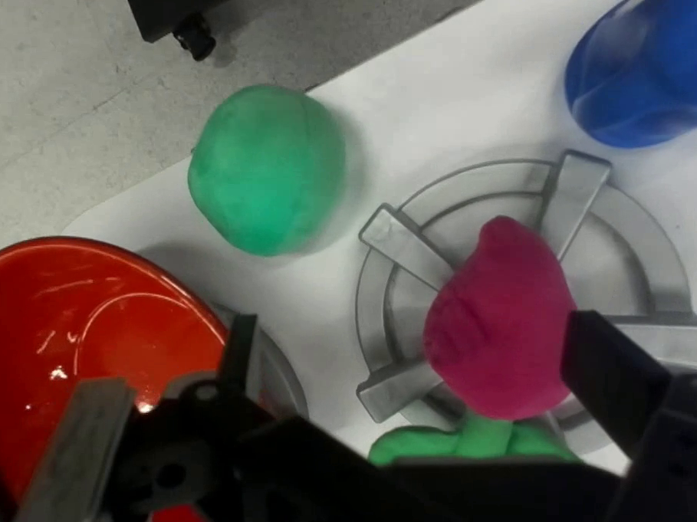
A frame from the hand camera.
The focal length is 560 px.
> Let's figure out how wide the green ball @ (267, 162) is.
58 mm
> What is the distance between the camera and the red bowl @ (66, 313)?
276 mm
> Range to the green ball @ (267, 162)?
205 mm
